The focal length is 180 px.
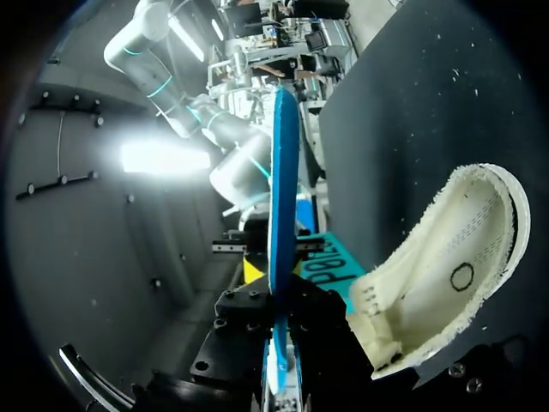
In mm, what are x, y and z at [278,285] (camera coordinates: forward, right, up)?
(84, -1, -37)

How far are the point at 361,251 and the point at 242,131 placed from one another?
370 mm

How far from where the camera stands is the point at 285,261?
8.2 cm

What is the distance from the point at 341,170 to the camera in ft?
1.430

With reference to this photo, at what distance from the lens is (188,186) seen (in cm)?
349.4

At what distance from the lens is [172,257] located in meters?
2.749

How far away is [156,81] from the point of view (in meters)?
0.334

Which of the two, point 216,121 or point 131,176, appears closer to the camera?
point 216,121

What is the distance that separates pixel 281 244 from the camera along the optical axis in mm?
80

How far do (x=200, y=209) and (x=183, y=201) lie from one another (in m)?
0.645

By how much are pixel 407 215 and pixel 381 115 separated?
0.460 feet

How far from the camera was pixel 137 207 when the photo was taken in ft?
7.156

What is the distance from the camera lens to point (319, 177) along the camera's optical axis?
1245 millimetres

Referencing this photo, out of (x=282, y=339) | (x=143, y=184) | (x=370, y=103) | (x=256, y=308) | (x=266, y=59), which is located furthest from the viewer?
(x=143, y=184)

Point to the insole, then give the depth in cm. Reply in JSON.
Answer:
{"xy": [282, 172], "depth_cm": 7.0}

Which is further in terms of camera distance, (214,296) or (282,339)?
(214,296)

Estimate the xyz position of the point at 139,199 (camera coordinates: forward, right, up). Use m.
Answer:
(2.209, -2.183, 0.173)

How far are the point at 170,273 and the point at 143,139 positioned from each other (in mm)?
2370
